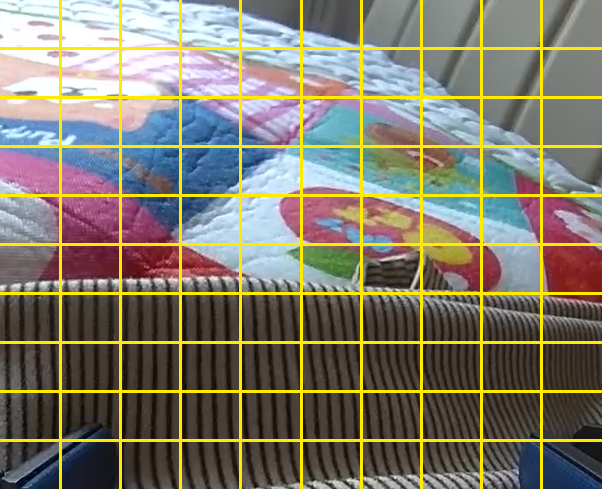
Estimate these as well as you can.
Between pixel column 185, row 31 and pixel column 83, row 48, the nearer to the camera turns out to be pixel column 83, row 48.
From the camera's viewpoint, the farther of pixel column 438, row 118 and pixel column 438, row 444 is pixel column 438, row 118.
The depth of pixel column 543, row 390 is 17.6 cm.
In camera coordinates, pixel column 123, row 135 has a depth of 33.8 cm.
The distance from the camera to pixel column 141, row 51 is 56.1 cm.
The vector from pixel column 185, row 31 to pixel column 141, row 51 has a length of 26.5 cm.
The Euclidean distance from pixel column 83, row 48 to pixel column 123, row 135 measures 25.4 cm.
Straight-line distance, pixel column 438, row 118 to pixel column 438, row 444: 69.8 cm.
